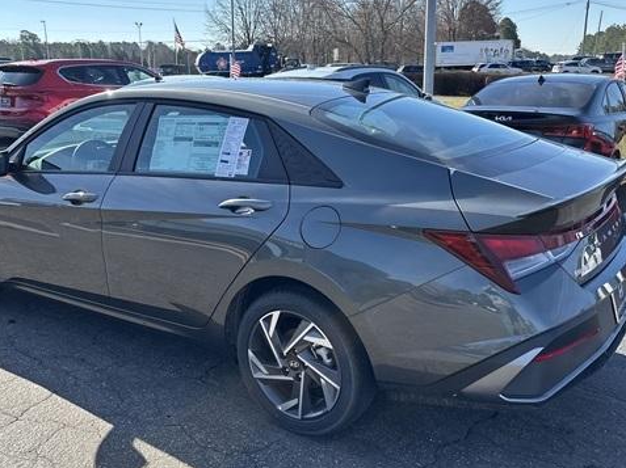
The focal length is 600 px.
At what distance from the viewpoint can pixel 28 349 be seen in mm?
3655

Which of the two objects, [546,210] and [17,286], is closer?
[546,210]

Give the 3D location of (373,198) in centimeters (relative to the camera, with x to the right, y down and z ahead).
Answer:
(25, -15, 250)

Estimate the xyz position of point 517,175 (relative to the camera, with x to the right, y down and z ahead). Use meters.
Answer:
(0.88, -0.25, 2.60)

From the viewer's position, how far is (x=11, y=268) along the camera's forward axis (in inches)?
151

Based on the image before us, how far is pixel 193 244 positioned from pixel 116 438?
0.99 metres

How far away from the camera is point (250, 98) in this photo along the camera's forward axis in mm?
3004

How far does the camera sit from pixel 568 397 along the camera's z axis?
10.2 feet

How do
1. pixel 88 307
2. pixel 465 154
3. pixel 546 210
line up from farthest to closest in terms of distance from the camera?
pixel 88 307, pixel 465 154, pixel 546 210

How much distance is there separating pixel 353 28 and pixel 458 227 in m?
55.3

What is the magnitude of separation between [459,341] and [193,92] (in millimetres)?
1853

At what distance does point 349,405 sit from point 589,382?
149cm

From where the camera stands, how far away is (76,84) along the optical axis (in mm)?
11065

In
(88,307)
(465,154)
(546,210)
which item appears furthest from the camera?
(88,307)

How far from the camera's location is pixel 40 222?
139 inches

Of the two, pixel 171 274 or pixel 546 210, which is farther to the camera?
pixel 171 274

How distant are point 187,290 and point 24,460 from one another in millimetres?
1063

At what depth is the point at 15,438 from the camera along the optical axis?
278 centimetres

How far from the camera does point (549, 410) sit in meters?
3.01

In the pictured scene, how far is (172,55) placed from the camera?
67.6m

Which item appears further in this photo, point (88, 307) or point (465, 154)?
point (88, 307)

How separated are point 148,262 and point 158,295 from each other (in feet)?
0.61

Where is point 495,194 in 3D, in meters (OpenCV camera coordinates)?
(0.72, -0.16, 2.39)
